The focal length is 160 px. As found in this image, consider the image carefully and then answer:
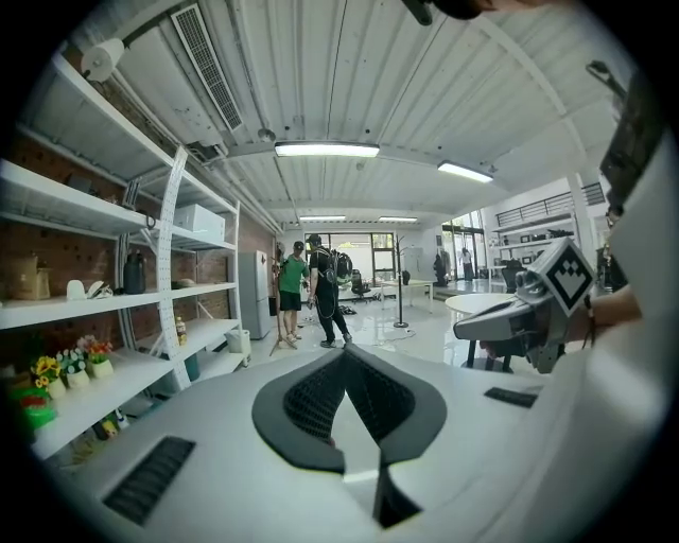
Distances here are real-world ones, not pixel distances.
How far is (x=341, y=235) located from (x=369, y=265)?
4.109 ft

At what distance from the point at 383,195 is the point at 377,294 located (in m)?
3.152

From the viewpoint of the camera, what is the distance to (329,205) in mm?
3810

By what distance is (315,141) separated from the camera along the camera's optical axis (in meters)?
1.472

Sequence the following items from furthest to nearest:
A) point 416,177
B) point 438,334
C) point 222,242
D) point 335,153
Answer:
point 416,177 → point 438,334 → point 335,153 → point 222,242

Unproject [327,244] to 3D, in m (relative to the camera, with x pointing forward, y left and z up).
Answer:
(4.864, 0.411, 0.761)

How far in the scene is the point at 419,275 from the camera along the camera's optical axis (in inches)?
178.31

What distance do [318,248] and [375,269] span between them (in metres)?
2.986

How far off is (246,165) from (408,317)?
14.219 ft

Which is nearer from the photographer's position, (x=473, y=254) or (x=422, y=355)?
(x=422, y=355)

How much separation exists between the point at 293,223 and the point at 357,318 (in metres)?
3.495

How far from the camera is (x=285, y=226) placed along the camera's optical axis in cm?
494.7

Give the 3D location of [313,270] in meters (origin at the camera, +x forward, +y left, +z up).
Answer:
(2.123, 0.362, -0.021)

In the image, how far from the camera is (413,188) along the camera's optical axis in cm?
323.9

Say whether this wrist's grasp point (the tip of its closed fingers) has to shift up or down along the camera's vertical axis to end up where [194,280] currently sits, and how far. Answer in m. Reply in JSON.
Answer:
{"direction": "down", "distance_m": 0.084}

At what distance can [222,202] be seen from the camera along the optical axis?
4.330 feet

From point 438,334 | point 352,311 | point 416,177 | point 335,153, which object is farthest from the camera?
point 352,311

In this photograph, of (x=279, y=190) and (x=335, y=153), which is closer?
(x=335, y=153)

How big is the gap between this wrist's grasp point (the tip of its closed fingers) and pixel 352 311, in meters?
4.107

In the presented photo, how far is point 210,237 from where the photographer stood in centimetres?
121.9

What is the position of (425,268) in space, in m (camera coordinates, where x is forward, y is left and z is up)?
(4.516, -2.552, 0.016)

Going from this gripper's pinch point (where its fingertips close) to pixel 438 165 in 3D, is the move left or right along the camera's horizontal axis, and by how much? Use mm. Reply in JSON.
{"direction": "right", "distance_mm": 1375}

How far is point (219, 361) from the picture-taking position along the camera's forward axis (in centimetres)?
137.9

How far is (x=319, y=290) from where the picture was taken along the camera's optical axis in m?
2.202

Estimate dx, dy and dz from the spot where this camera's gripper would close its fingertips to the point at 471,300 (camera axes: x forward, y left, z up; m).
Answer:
(1.216, -1.282, -0.256)

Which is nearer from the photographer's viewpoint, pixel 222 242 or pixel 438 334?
pixel 222 242

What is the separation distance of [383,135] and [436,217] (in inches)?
134.83
